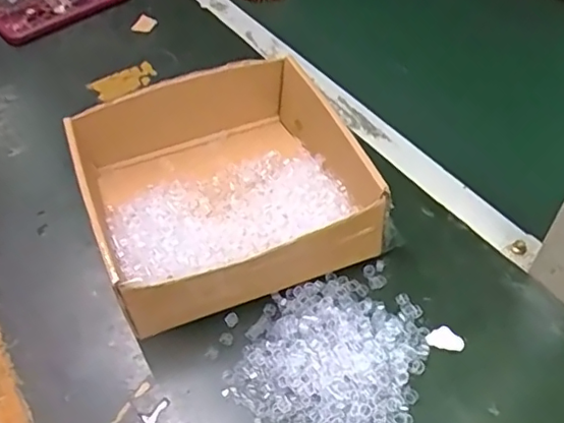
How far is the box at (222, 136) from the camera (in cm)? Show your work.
Endpoints: (103, 261), (376, 166)
Real size ≈ 23.8 cm
Size in the image = √((376 - 103)² + (261 - 166)²) = 289 px
Focal length ≈ 590 px
Depth = focal length · real size / size in the image = 590 · 23.8 / 289 = 48.6 cm
